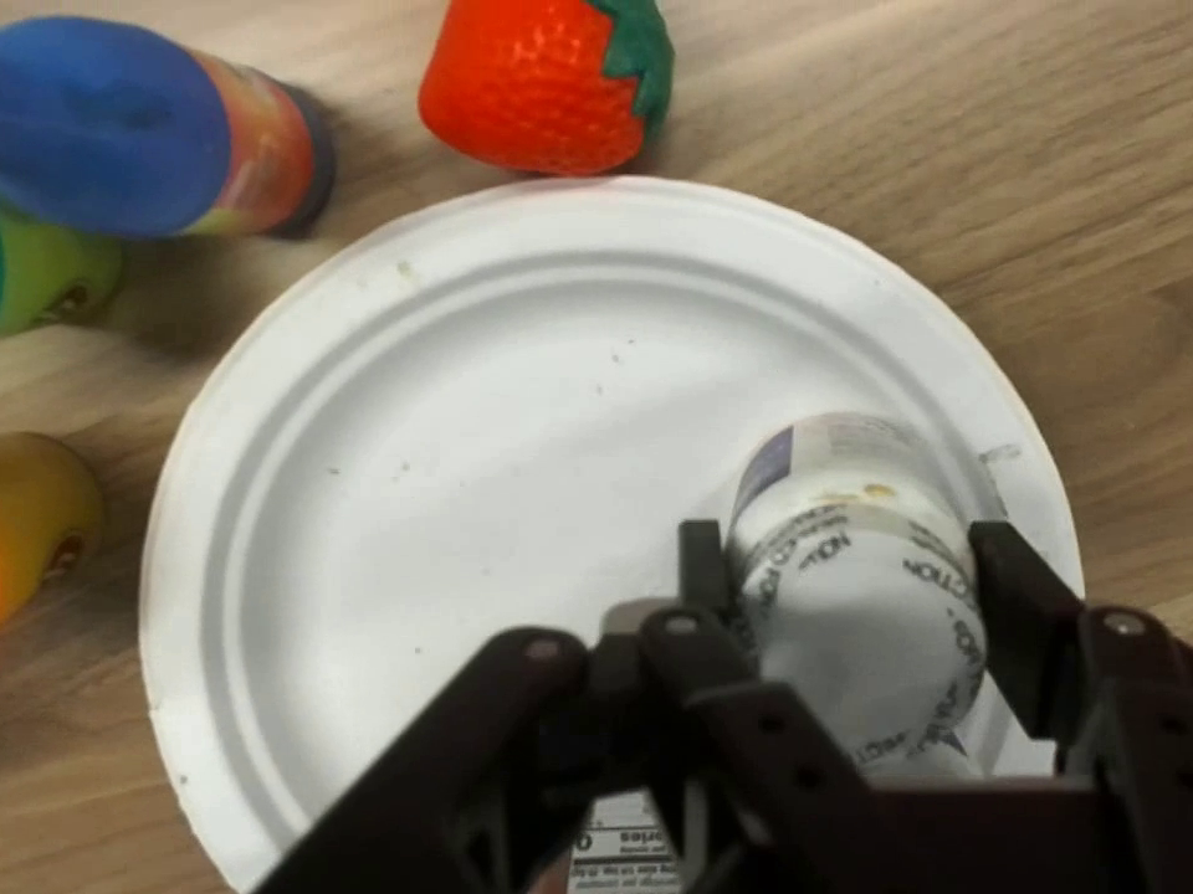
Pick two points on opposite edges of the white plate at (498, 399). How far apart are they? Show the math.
Physical span ≈ 19.5 cm
Opposite edges: (142, 618), (962, 324)
Span in pixels = √((962 − 142)² + (618 − 324)²) = 871 px
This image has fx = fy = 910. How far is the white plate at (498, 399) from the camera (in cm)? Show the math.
Distance = focal length × physical span ÷ span in pixels = 910 × 19.5 ÷ 871 = 20.4 cm
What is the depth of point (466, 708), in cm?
10.5
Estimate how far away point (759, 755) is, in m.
0.091
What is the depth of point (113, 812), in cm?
24.2
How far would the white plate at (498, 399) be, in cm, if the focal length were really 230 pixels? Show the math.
Distance = focal length × physical span ÷ span in pixels = 230 × 19.5 ÷ 871 = 5.1 cm
